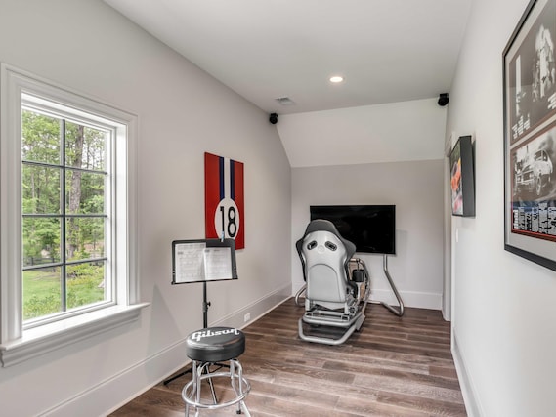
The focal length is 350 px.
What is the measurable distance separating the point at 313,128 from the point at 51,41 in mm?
3439

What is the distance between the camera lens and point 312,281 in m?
3.80

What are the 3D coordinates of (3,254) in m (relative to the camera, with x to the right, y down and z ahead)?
(-1.36, 0.23, 1.80)

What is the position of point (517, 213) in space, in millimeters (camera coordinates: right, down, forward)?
(847, 17, 1234)

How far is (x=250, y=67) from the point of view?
11.1 ft

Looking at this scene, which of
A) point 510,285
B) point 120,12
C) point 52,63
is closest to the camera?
point 510,285

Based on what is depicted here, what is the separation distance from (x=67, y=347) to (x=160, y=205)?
3.85 feet

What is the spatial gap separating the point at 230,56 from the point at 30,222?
2.05 m

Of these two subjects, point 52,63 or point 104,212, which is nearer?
point 52,63

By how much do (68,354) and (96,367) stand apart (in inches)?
9.6

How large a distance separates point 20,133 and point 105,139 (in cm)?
70

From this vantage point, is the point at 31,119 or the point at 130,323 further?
the point at 130,323

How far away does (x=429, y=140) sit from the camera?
15.3ft

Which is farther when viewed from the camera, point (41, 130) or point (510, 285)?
point (41, 130)

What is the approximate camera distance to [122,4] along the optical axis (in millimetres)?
2401

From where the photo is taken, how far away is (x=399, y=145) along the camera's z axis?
15.9 feet

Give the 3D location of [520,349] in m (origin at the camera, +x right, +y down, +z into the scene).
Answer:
(0.88, 0.51, 1.26)

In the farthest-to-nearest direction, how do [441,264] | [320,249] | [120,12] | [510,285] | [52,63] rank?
[441,264] > [320,249] > [120,12] > [52,63] > [510,285]

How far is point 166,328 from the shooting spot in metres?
2.94

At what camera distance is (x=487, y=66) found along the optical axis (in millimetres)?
1856

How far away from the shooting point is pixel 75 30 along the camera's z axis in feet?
7.23

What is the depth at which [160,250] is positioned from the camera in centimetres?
288

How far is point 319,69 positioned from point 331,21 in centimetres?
83
